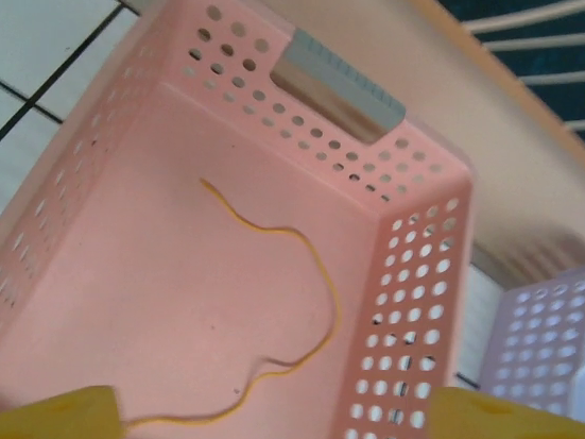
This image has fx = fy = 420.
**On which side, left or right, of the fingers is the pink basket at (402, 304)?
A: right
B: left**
A

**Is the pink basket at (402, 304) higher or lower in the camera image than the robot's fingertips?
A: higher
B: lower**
A

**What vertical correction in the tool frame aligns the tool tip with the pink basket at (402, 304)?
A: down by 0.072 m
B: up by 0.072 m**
A

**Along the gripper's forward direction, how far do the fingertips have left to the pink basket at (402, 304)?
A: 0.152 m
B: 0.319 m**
A

